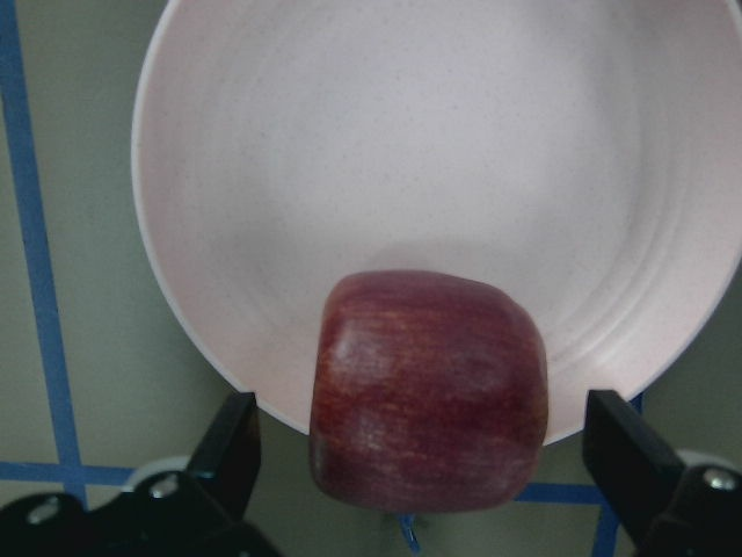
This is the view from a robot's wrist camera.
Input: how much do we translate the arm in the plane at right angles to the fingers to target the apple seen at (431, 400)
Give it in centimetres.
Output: right: 0.2 and up: 1.2
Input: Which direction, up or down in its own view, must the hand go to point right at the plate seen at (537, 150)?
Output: up
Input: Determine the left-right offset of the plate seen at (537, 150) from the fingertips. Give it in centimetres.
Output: right: 4.3
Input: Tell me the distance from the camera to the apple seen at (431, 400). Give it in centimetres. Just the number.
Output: 13.7
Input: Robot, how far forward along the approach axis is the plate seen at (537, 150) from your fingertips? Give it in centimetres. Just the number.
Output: 4.9
